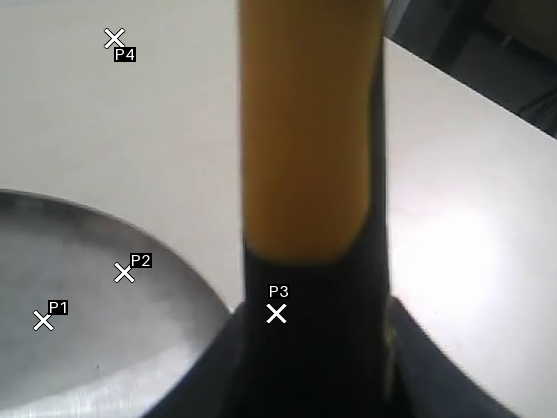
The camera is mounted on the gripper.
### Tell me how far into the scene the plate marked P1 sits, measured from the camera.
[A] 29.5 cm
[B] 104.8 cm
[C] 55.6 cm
A

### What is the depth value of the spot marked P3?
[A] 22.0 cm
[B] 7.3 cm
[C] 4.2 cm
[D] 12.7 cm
B

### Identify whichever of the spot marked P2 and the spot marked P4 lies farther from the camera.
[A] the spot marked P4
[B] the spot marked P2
A

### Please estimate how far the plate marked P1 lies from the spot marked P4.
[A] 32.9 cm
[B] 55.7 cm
A

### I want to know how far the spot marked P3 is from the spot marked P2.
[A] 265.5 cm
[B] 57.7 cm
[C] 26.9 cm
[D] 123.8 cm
C

